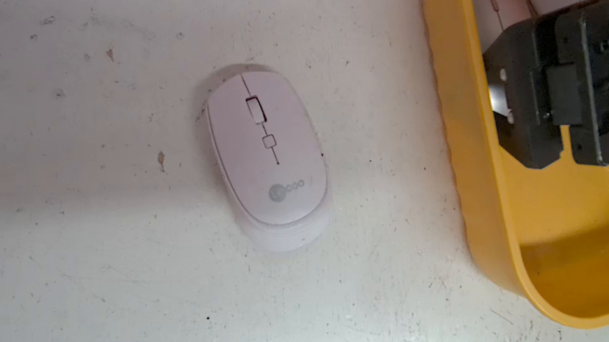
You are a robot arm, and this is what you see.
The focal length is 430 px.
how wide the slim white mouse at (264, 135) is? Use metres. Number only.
0.056

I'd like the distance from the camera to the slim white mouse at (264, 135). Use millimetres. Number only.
236

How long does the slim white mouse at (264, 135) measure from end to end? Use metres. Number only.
0.099

